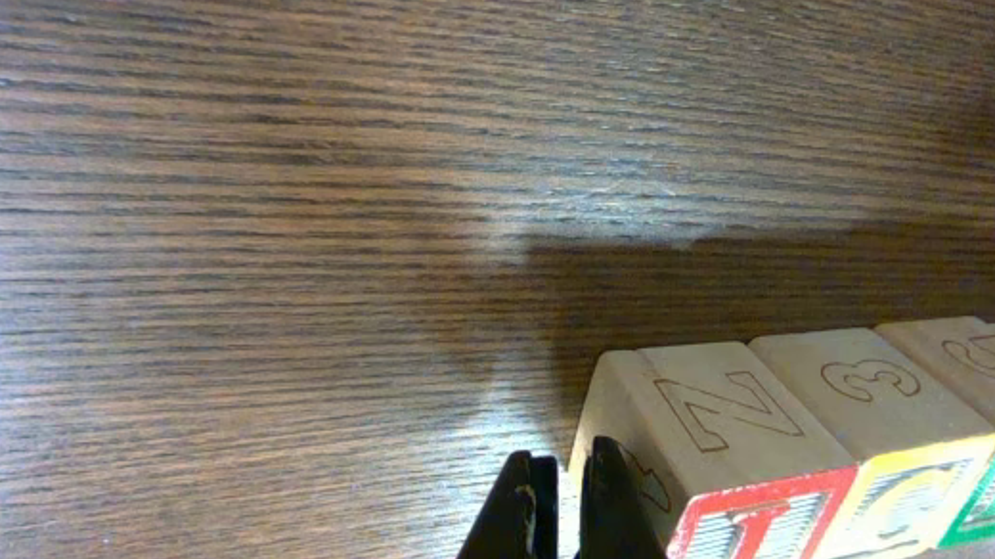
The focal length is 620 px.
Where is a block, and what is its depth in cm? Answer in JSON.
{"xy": [743, 469], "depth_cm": 8.4}
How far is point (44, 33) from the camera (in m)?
0.060
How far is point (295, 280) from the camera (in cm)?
8.1
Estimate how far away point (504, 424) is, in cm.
10.6
